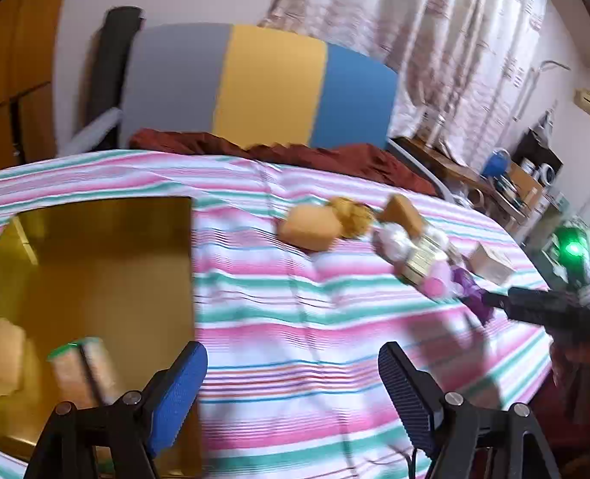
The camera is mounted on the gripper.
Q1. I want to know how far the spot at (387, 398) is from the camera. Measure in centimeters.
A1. I'd say 20.3 cm.

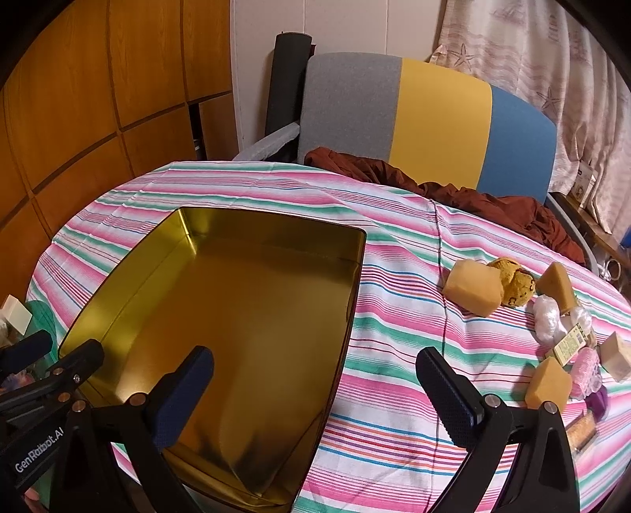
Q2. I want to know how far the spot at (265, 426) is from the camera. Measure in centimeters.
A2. I'd say 17.0 cm.

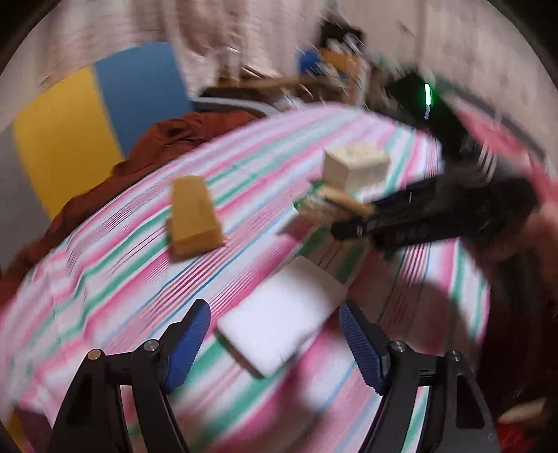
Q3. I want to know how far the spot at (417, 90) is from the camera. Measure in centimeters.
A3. I'd say 7.1 cm.

